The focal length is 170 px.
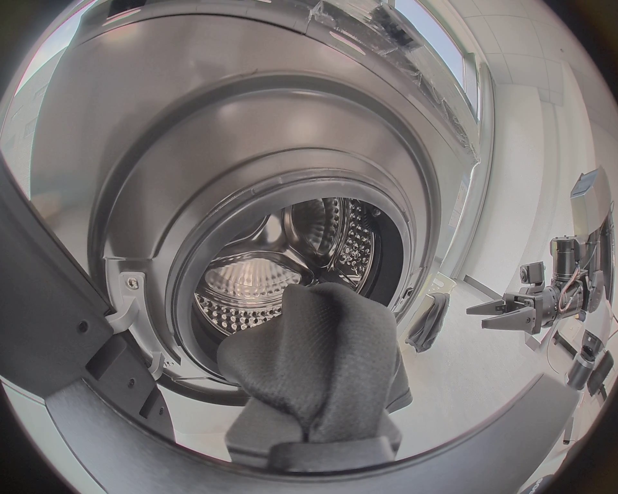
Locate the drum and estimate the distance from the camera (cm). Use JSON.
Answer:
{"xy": [289, 258], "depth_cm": 49.4}

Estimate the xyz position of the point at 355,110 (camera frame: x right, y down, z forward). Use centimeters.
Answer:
(3.7, -10.7, 10.5)

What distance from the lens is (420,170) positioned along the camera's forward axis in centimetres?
16.1

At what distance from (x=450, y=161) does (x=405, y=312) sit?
0.29 metres

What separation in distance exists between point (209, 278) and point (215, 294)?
4.7 centimetres

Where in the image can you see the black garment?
[322, 361]

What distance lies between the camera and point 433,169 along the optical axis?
0.17 metres

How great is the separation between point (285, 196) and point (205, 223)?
57 millimetres

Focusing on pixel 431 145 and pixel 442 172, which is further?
pixel 442 172

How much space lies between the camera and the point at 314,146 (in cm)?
11.0

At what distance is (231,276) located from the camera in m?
0.44

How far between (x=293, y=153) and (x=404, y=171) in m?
0.12

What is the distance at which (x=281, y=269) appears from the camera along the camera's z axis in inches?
19.70

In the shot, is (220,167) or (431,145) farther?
(431,145)

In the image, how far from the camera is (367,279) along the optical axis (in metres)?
0.31

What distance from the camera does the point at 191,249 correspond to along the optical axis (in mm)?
100

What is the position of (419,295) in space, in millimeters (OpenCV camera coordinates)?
(230, 100, 301)

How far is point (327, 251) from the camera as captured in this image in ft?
1.84
